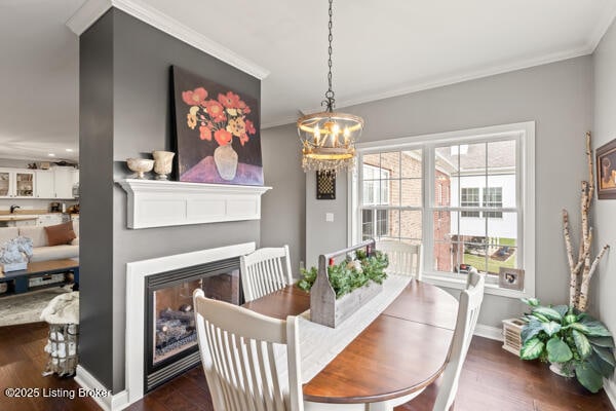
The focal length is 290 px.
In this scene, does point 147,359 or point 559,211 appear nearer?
point 147,359

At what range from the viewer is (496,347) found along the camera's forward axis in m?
2.74

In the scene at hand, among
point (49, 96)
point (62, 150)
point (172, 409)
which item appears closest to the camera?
point (172, 409)

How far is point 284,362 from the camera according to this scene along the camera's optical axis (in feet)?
3.90

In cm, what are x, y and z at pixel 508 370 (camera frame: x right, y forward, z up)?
(164, 238, -134)

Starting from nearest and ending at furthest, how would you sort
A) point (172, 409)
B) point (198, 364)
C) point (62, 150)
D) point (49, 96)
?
point (172, 409)
point (198, 364)
point (49, 96)
point (62, 150)

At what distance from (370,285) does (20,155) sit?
9.63m

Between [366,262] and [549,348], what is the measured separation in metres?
1.56

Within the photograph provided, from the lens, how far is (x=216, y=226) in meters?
2.58

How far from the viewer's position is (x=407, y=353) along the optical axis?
1254 mm

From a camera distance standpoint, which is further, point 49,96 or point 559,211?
point 49,96

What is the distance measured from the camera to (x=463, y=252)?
126 inches

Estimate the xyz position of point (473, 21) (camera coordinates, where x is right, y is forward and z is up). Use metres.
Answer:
(1.23, 2.17, 1.37)

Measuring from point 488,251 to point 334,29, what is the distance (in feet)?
8.59

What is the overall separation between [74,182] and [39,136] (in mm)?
2965

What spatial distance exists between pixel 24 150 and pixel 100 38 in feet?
23.5

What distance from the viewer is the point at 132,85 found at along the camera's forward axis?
201 cm

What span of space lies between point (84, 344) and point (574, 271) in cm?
390

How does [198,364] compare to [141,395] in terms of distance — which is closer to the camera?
[141,395]

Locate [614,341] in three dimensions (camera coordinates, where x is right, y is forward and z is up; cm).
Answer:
(211, 201, -94)

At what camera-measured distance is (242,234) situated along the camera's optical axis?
9.39ft

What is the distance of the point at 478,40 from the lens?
2420 mm

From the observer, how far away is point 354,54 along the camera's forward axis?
8.71ft
